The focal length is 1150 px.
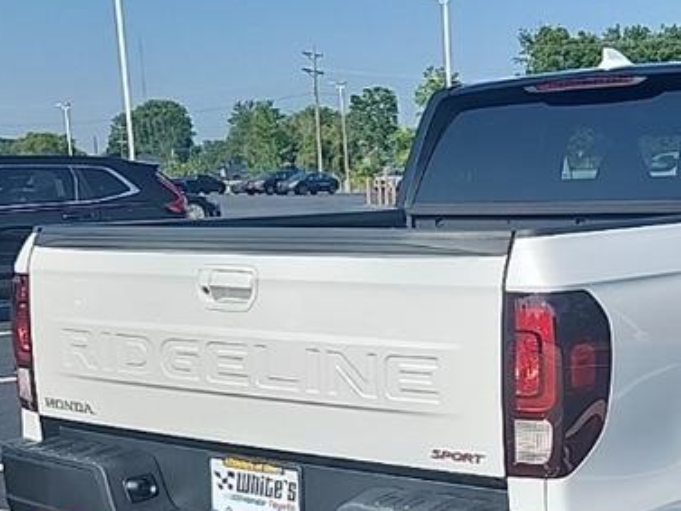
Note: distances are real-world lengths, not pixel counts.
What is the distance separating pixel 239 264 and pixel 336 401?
1.55 ft

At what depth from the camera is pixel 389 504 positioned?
2.69 m

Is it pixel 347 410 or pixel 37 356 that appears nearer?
pixel 347 410

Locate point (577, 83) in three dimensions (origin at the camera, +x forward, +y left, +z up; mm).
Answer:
(4336, -893, 651)

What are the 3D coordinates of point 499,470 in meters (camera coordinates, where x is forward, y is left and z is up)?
(2.57, -0.36, -0.49)

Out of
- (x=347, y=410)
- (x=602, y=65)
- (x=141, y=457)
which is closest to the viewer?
(x=347, y=410)

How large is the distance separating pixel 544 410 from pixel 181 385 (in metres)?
1.19

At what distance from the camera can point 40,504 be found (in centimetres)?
354

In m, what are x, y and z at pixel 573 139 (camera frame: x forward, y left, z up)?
(4.41, -0.90, 0.45)

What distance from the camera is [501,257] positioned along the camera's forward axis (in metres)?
2.55

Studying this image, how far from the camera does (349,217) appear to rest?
4865mm

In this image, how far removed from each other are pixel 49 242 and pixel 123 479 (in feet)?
2.60

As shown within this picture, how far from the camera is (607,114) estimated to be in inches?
170

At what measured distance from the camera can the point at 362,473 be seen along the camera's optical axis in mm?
2859

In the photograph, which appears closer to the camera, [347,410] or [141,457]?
[347,410]

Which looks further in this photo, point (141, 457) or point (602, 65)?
point (602, 65)

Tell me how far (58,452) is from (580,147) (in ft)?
7.13

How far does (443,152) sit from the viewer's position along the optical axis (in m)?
4.82

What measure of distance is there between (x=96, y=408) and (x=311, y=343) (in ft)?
3.06

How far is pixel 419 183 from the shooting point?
4.89m

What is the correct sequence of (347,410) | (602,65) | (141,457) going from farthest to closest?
1. (602,65)
2. (141,457)
3. (347,410)

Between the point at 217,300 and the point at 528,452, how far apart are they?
3.37 feet

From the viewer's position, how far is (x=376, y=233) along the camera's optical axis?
111 inches
